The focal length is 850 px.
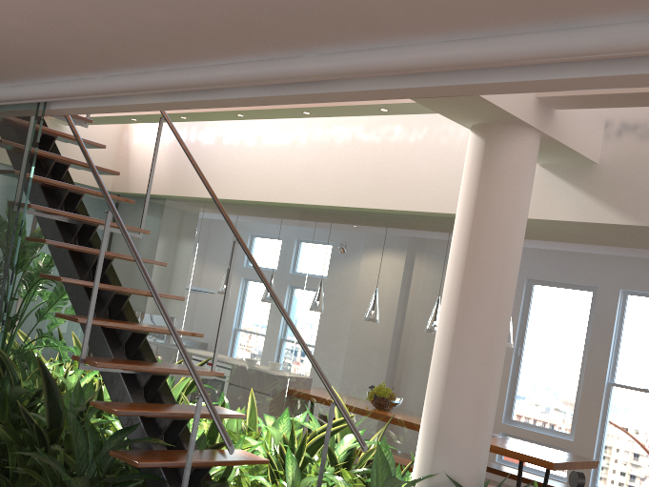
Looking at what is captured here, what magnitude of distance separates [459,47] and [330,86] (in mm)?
596

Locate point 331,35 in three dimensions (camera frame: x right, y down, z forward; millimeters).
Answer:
(17, -585, 2401)

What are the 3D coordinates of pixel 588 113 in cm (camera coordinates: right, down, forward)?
(132, -65, 438)

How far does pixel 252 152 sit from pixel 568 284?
190 inches

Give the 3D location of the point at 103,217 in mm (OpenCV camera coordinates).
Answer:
(-1955, -229, 7362)

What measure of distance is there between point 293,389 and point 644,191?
2627 millimetres

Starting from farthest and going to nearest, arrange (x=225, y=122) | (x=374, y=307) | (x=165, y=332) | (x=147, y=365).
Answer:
1. (x=225, y=122)
2. (x=374, y=307)
3. (x=165, y=332)
4. (x=147, y=365)

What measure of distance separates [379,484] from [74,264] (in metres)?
1.87

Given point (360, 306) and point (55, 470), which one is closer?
point (55, 470)

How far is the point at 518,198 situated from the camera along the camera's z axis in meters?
3.98

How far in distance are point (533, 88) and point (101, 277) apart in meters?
2.76

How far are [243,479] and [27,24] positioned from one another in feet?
8.69

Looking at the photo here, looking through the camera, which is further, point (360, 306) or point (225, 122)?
point (225, 122)

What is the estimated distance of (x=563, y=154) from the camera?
4443mm

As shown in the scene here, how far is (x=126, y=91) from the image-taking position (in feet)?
10.6

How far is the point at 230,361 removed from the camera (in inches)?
245

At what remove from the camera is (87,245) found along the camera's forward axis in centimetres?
454

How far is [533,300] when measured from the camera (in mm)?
9868

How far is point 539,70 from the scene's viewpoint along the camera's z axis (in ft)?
7.41

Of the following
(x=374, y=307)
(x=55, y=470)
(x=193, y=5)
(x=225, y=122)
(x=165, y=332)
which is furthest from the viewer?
(x=225, y=122)

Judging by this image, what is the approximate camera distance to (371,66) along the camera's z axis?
7.95ft

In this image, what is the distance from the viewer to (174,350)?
21.8 feet

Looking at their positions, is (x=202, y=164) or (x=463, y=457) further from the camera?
(x=202, y=164)
